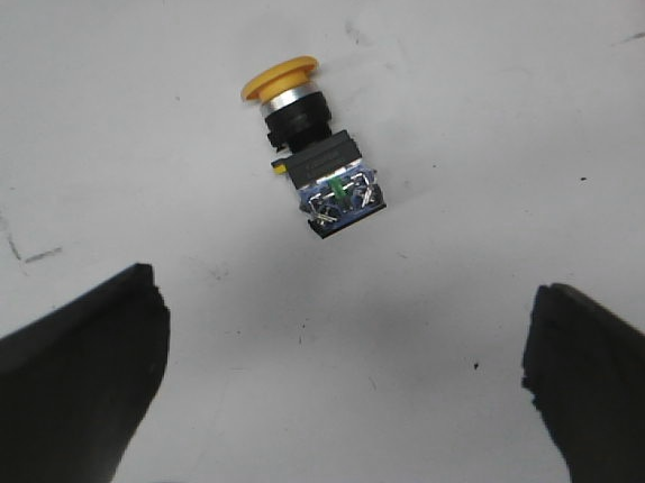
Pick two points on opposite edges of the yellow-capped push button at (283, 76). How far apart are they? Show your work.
Real size ≈ 3.7 cm
Opposite edges: (242, 97), (317, 61)
Apparent size = √((317 − 242)² + (97 − 61)²) = 83 px
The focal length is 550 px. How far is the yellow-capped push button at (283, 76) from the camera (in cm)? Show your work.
Distance from the camera = focal length × real size ÷ apparent size = 550 × 3.7 ÷ 83 = 24.5 cm
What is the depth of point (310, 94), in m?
0.24
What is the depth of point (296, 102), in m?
0.24
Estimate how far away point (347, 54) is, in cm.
27.2
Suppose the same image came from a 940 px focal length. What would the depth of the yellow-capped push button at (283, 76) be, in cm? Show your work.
Distance from the camera = focal length × real size ÷ apparent size = 940 × 3.7 ÷ 83 = 41.9 cm
